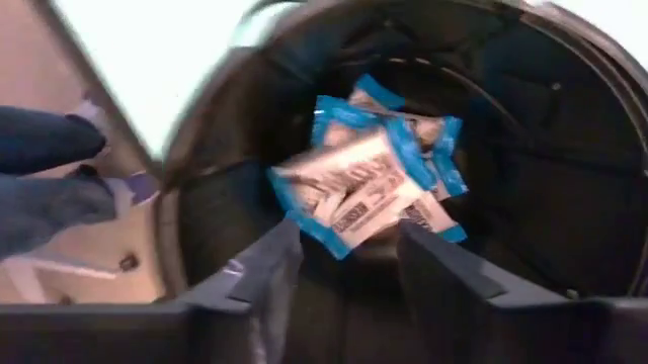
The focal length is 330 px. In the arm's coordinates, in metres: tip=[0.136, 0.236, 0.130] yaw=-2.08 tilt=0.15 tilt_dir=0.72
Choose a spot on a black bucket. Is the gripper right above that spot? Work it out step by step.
Black bucket: at (567, 152)
Going straight down, the gripper lands at: (363, 157)
Offset right in the image ≈ 0.090 m
Offset up in the image ≈ 0.021 m
Image right, in the arm's axes = (cos(yaw), sin(yaw)) = (cos(-2.08), sin(-2.08)) = (-0.487, -0.873)
Image up, in the arm's axes = (-sin(yaw), cos(yaw)) = (0.873, -0.487)
Move = offset right × image right + offset up × image up = 0.090 × (-0.487, -0.873) + 0.021 × (0.873, -0.487) = (-0.025, -0.089) m
Target = tip + move = (0.136, 0.236) + (-0.025, -0.089) = (0.111, 0.147) m
Distance to move = √((-0.025)² + (-0.089)²) = 0.092 m
Lined up (within 0.02 m)? 0.092 ≥ 0.02, so no
